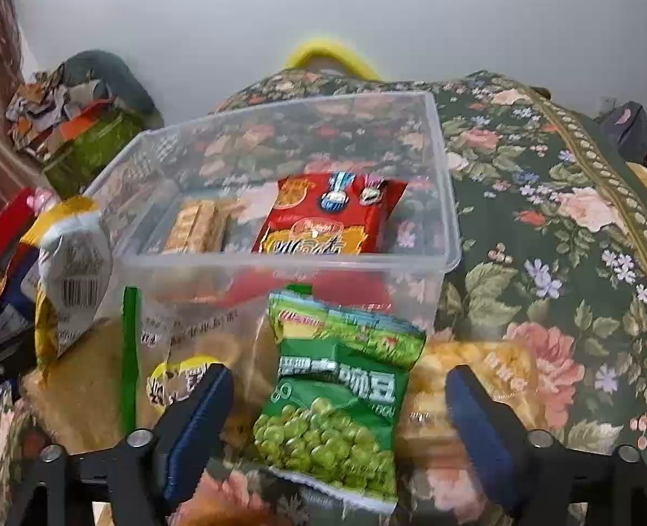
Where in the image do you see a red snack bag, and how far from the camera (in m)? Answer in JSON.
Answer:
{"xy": [331, 219], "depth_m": 0.195}

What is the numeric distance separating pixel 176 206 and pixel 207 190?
0.035 metres

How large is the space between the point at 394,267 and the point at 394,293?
0.059ft

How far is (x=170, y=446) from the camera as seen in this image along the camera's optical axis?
66mm

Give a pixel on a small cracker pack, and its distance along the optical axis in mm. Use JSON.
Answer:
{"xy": [198, 225], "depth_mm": 229}

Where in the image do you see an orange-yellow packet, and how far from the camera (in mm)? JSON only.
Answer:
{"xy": [513, 375], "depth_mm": 112}

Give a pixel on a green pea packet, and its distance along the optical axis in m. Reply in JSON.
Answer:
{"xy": [337, 405], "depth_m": 0.098}

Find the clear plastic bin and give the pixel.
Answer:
[451,230]

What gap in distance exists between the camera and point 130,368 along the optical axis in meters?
0.137

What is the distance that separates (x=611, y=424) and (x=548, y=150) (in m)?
0.270

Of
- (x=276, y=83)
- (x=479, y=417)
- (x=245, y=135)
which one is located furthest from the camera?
(x=276, y=83)

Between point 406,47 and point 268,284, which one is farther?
point 406,47

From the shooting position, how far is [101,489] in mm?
54

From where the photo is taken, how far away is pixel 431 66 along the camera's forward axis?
3.735ft

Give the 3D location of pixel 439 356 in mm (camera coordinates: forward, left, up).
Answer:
(125, -46, -37)

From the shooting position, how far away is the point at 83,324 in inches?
4.66

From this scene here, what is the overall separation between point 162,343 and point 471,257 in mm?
174

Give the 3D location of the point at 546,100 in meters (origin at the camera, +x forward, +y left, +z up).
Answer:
(0.353, -0.304, 0.234)

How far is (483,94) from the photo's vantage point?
0.407 meters

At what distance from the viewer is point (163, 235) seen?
273 millimetres

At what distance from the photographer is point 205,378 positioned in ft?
0.319

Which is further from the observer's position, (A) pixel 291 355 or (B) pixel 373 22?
(B) pixel 373 22
